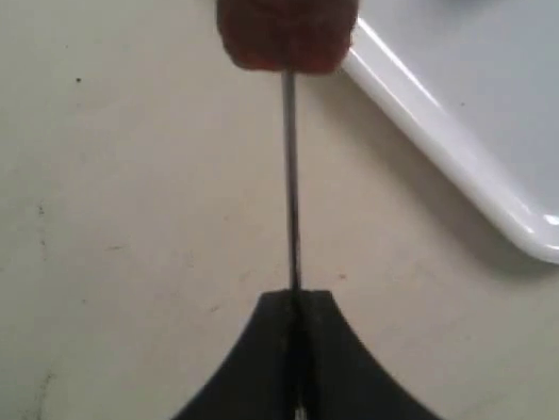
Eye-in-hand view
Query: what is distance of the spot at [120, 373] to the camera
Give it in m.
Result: It's 0.220 m away.
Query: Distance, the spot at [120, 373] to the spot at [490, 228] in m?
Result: About 0.160 m.
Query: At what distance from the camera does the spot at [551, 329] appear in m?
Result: The depth is 0.216 m.
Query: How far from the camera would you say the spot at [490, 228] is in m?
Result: 0.207 m from the camera.
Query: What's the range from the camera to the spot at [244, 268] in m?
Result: 0.210 m or so.
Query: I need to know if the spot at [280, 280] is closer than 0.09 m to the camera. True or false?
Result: False.
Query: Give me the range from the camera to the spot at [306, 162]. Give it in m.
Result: It's 0.201 m away.
